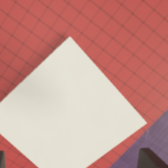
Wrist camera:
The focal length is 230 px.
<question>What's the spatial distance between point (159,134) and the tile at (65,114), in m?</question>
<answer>Close to 0.087 metres.</answer>
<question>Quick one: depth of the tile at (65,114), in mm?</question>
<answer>Approximately 192 millimetres.</answer>
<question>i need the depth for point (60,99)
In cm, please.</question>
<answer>Depth: 18.8 centimetres.</answer>
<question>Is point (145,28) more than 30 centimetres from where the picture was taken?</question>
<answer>no</answer>
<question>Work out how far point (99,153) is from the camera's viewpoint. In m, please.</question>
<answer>0.208 metres from the camera.</answer>
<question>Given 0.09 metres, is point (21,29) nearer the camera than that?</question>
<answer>no</answer>
